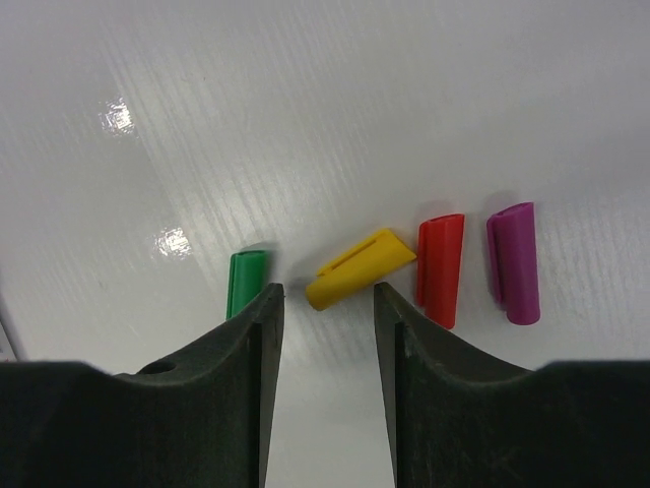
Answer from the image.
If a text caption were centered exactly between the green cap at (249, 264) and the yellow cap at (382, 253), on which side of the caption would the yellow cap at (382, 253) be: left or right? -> right
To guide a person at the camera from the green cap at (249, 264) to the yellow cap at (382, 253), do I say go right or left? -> right
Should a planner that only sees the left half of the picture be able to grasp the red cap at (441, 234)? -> no
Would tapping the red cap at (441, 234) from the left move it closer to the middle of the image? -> no
